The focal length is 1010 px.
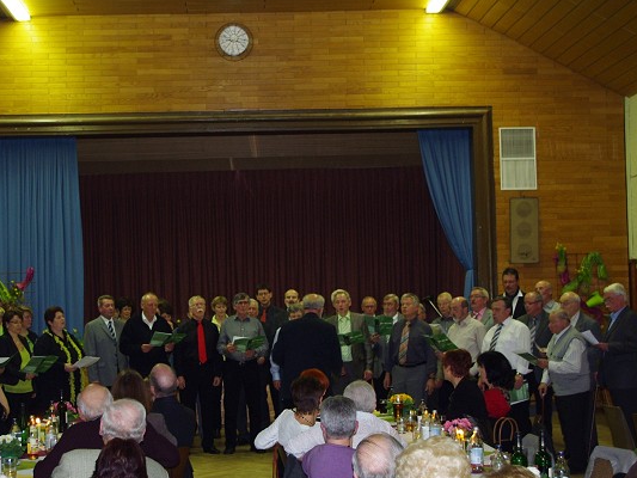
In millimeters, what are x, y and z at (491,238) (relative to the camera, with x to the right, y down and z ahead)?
(2171, -5, 12841)

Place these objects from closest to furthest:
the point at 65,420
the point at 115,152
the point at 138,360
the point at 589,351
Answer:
1. the point at 65,420
2. the point at 589,351
3. the point at 138,360
4. the point at 115,152

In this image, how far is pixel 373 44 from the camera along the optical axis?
1297 centimetres

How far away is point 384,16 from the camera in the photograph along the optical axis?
13.0 m

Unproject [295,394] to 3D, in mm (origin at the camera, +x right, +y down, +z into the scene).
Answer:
(-137, 941, 6082)

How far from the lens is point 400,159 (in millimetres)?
19411

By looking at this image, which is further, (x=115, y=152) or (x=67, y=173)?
(x=115, y=152)

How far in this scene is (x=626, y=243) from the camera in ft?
42.5

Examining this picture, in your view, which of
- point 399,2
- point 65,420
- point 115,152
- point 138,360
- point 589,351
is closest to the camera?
point 65,420

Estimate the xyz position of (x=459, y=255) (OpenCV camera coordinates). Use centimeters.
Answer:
(182, 21, 1322)

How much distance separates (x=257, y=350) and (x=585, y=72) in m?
5.57

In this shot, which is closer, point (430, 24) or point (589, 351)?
point (589, 351)

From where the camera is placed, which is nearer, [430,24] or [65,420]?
[65,420]

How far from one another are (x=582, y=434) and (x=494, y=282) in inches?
156

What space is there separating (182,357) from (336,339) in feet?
6.48

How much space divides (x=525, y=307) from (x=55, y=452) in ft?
20.6

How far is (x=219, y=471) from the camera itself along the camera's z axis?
31.4 ft

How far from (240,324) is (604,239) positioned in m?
4.92

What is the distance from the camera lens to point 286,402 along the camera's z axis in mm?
10188

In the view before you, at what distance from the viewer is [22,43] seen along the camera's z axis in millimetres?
12671

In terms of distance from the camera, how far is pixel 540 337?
9.85 m

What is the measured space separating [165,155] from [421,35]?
7183 mm

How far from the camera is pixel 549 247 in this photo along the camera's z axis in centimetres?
1283
